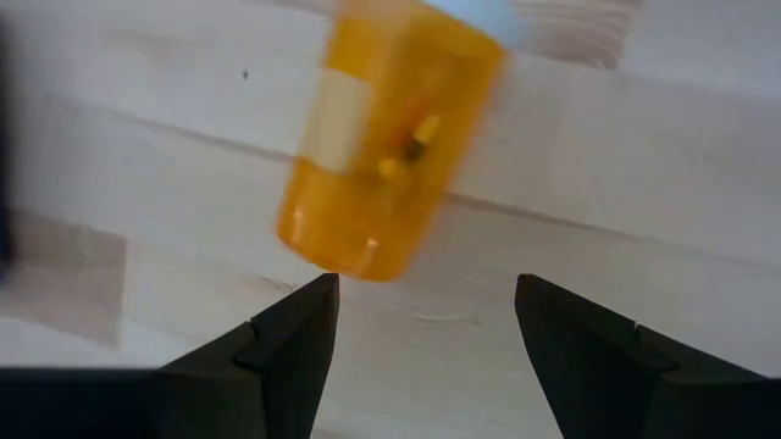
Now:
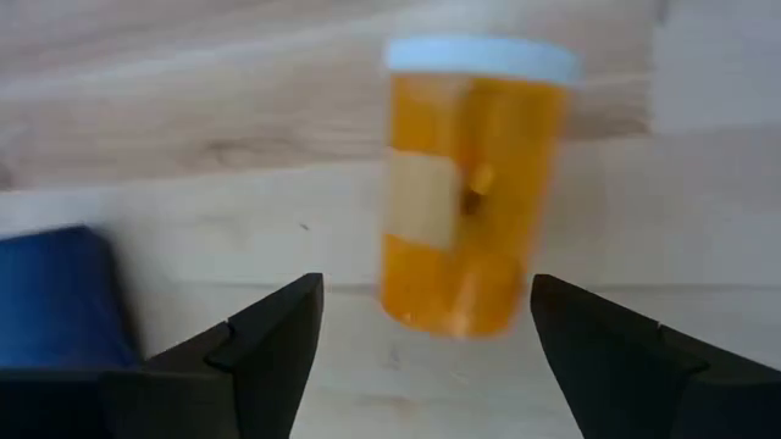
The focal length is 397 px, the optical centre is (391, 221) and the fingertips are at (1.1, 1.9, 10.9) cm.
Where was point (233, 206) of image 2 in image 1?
[166, 30]
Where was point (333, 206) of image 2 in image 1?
[279, 61]
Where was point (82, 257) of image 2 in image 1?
out of view
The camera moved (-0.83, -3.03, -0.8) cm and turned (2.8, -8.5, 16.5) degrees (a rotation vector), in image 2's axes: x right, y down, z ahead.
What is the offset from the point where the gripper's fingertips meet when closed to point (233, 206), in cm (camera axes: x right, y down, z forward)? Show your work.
Same point in image 1: (166, 30)
Lens distortion: small
Without the rotation = (166, 30) rotated by (-2.8, 8.5, -16.5) degrees = (204, 123)
Disparity in y = 123 - 206 = -83 px
Pixels from centre = 123 - 221 = -98 px
Depth = (focal length * move down - pixels from centre * move ahead) / disparity = (397 * (-3.03) - (-98) * (-0.8)) / (-83) = (-1202.91 - 78.4) / (-83) = -1281.31 / (-83) = 15.4 cm
Right of the camera = (x - centre x) * depth / focal length = (233 - 391) * 15.4 / 397 = -6.1 cm
Down from the camera = (y - centre y) * depth / focal length = (206 - 221) * 15.4 / 397 = -0.6 cm
Offset = (right, down, depth) - fingertips = (-6.1, -0.6, 15.4) - (1.1, 1.9, 10.9) = (-7.2, -2.5, 4.5) cm
Between the fingers? no
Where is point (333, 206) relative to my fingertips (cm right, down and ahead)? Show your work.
Same point in image 1: (279, 61)
Lens distortion: small
Without the rotation = (279, 61) rotated by (-2.8, 8.5, -16.5) degrees = (305, 116)
Disparity in y = 116 - 206 = -90 px
Pixels from centre = 116 - 221 = -105 px
Depth = (focal length * move down - pixels from centre * move ahead) / disparity = (397 * (-3.03) - (-105) * (-0.8)) / (-90) = (-1202.91 - 84) / (-90) = -1286.91 / (-90) = 14.3 cm
Right of the camera = (x - centre x) * depth / focal length = (333 - 391) * 14.3 / 397 = -2.1 cm
Down from the camera = (y - centre y) * depth / focal length = (206 - 221) * 14.3 / 397 = -0.5 cm
Offset = (right, down, depth) - fingertips = (-2.1, -0.5, 14.3) - (1.1, 1.9, 10.9) = (-3.2, -2.4, 3.4) cm
Between the fingers? no
